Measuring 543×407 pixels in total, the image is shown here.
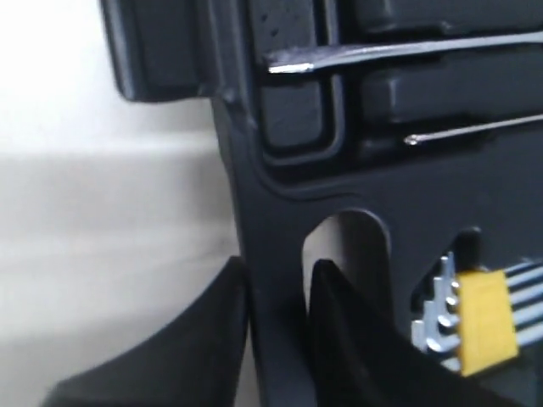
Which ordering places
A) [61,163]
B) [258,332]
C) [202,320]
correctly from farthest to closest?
1. [61,163]
2. [258,332]
3. [202,320]

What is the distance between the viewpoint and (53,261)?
0.422 feet

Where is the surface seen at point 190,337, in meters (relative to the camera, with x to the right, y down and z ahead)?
(-0.014, 0.027, 0.075)

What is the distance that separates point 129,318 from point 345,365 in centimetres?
9.4

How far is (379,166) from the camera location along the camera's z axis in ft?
0.35

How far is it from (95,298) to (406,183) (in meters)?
0.10

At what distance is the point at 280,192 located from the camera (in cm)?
9.7

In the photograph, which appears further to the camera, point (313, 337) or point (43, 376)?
point (43, 376)

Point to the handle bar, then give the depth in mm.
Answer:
(271, 213), 98 mm

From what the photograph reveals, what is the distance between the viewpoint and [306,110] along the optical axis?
10.2 cm

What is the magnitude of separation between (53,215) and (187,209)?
0.129 feet

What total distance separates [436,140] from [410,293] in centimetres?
4.2

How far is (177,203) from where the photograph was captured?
0.447 ft

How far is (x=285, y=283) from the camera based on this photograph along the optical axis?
0.10 meters

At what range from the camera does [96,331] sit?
0.448 feet

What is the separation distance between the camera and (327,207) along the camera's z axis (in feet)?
0.34

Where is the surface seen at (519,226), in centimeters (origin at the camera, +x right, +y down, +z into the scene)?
(7.2, 1.2, 12.3)

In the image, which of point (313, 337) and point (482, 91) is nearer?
point (313, 337)
